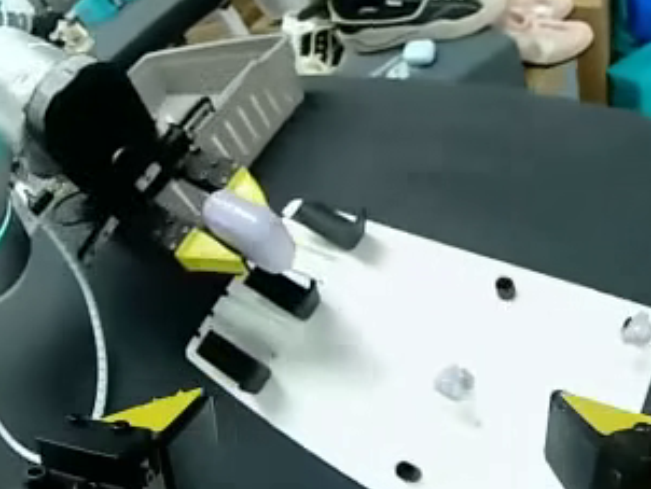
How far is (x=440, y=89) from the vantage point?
1.350ft

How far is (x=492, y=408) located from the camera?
222 millimetres

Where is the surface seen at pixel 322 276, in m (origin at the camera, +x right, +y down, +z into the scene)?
(-0.002, 0.023, 0.325)

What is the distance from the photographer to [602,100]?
973 millimetres

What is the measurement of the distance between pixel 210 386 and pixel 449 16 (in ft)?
2.068

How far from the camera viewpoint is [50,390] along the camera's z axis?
1.330ft

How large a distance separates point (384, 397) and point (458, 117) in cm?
25.1

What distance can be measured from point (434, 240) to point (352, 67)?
0.524 m

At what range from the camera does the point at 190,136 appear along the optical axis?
287 mm

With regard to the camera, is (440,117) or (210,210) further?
(440,117)

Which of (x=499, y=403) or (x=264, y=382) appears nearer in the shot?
(x=499, y=403)

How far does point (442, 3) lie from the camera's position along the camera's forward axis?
2.066ft

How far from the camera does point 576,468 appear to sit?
3.09 inches

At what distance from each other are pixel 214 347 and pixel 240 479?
0.300 ft

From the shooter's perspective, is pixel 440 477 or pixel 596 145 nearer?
pixel 440 477

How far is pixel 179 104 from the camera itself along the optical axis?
650mm

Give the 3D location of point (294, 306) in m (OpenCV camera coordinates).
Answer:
(-0.021, 0.041, 0.297)
